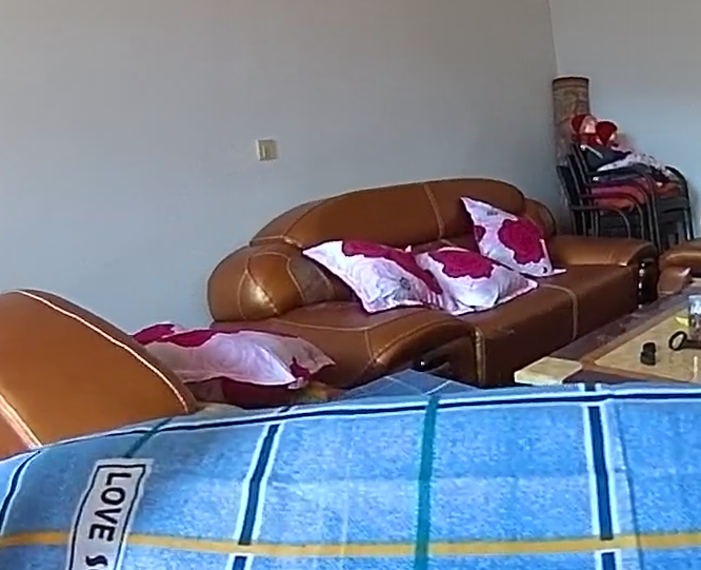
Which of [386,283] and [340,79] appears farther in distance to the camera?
[340,79]

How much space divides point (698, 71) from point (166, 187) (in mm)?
3342

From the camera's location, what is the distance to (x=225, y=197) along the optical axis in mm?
2609

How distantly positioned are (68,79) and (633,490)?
7.784ft

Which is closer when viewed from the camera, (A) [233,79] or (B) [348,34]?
(A) [233,79]

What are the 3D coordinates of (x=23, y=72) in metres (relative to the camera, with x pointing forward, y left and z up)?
(2.009, 1.153, 0.814)

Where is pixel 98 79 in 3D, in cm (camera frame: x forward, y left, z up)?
(221.0, 93.6, 80.6)

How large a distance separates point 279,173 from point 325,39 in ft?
2.407

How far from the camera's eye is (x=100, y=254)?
224.2cm

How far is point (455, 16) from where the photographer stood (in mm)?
3581

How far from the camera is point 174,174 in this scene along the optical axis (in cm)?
244.9

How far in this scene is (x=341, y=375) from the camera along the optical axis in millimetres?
1832

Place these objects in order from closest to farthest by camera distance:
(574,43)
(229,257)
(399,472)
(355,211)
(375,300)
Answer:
(399,472) → (375,300) → (229,257) → (355,211) → (574,43)

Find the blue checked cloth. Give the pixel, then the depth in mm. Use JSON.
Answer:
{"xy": [434, 497], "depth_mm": 265}

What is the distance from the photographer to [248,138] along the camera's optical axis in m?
2.682

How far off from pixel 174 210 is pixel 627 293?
2.116 metres

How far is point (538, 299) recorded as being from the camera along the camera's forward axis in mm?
2498

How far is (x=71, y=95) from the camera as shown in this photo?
84.19 inches
